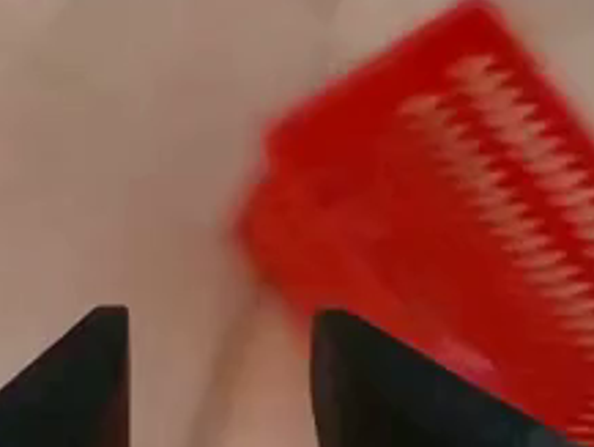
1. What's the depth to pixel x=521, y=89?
It's 31.2cm away.
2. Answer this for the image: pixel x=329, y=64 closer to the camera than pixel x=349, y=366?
No
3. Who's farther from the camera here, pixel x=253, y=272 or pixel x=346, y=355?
Pixel x=253, y=272 is further away.
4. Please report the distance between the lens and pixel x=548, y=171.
It's about 32.0cm away.
